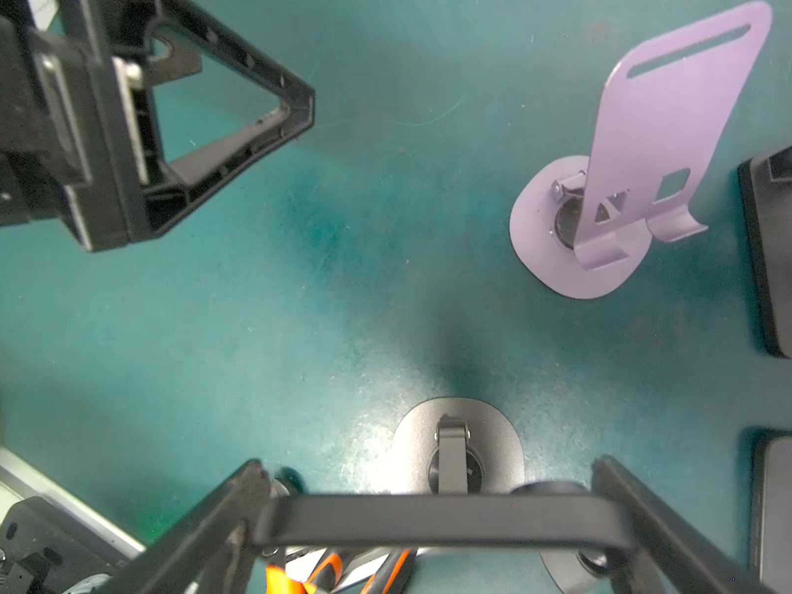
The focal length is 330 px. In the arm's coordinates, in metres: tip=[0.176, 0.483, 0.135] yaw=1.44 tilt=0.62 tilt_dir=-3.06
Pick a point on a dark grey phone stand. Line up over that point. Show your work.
Dark grey phone stand: pixel (457, 441)
Spot straight below the gripper: (423, 478)
Error right in the image ≈ 0.005 m
Error up in the image ≈ -0.017 m (measured in the arm's xy plane; from this camera angle, the point appears above the landing spot)
Image right, in the arm's axes = (cos(yaw), sin(yaw)) = (cos(1.44), sin(1.44)) = (0.130, 0.991)
Image up, in the arm's axes = (-sin(yaw), cos(yaw)) = (-0.991, 0.130)
Move = error right × image right + error up × image up = 0.005 × (0.130, 0.991) + (-0.017) × (-0.991, 0.130) = (0.017, 0.003) m
New position = tip + move = (0.176, 0.483) + (0.017, 0.003) = (0.193, 0.486) m
Length of the move = √(0.017² + 0.003²) = 0.017 m
Already lined up (within 0.02 m)? 0.017 < 0.02, so yes
